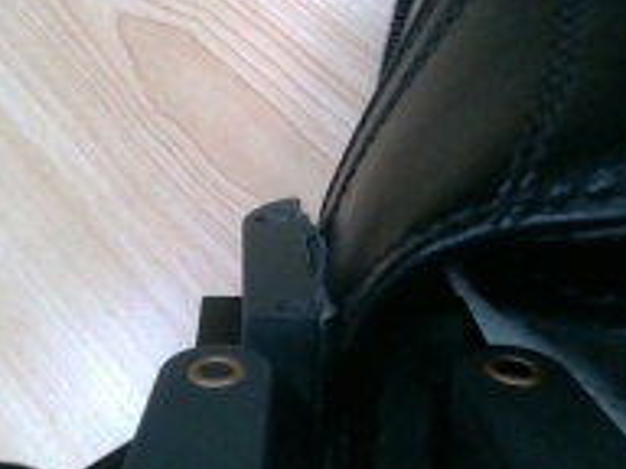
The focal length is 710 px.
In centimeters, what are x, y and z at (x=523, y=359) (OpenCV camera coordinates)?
(2.3, 1.4, 8.0)

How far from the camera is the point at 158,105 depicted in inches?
7.83

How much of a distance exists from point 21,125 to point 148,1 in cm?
5.6

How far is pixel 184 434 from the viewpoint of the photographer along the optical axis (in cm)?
6.5

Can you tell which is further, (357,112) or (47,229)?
(47,229)

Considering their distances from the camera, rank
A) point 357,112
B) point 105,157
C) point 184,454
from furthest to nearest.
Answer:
point 105,157, point 357,112, point 184,454

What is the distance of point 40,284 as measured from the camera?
0.207 meters

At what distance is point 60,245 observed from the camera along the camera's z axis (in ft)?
0.675

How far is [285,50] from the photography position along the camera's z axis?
0.187 meters

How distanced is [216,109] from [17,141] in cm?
7.0

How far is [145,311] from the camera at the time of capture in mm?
194

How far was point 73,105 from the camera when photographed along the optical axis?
209mm

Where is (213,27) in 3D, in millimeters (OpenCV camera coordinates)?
(-28, -58, 195)

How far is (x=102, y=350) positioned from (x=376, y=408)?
5.11 inches

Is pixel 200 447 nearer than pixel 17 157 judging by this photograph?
Yes

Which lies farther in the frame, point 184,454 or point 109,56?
point 109,56

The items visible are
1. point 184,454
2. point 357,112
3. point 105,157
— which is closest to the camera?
point 184,454

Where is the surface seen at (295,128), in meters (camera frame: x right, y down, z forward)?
(-0.005, -0.028, 0.184)

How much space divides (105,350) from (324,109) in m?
0.090

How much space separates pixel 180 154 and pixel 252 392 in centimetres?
13.2

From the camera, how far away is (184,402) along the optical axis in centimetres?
7.0

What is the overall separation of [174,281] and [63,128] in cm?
6.1

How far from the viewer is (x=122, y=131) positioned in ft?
0.663
